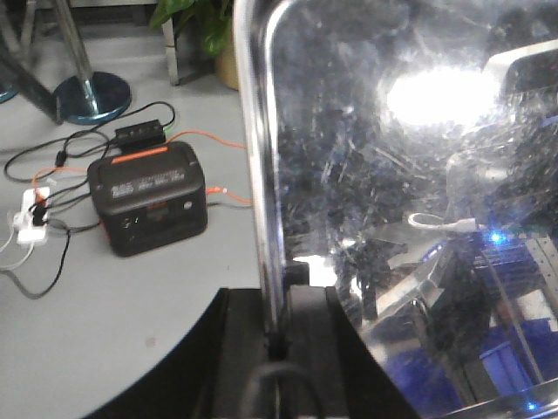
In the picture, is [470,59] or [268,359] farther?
[470,59]

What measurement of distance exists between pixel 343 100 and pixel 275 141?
0.082 feet

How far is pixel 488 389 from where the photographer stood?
7.50 inches

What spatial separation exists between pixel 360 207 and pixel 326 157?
0.025 m

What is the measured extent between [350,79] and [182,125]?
4.803 feet

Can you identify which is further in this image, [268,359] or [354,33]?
[354,33]

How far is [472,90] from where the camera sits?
0.150 metres

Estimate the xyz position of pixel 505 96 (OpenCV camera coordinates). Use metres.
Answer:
(0.084, -0.033, 0.153)

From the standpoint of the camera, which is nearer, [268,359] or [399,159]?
[268,359]

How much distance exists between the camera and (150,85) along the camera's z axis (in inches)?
66.70

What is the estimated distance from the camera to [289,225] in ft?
0.477

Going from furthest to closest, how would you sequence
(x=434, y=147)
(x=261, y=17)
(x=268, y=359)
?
1. (x=434, y=147)
2. (x=261, y=17)
3. (x=268, y=359)

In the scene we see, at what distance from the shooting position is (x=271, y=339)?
95mm

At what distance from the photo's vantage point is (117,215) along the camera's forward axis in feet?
3.335

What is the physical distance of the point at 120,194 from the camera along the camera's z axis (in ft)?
3.864

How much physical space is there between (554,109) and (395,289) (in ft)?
0.299

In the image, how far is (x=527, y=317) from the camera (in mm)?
190

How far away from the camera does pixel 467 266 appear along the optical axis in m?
0.173

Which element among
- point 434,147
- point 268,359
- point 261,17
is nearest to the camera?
point 268,359

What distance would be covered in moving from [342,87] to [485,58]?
0.175 feet

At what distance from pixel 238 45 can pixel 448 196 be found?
98 mm

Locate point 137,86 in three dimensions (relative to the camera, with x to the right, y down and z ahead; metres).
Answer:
(-0.511, -0.404, 1.682)

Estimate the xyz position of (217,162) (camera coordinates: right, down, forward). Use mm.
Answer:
(-160, -87, 1343)
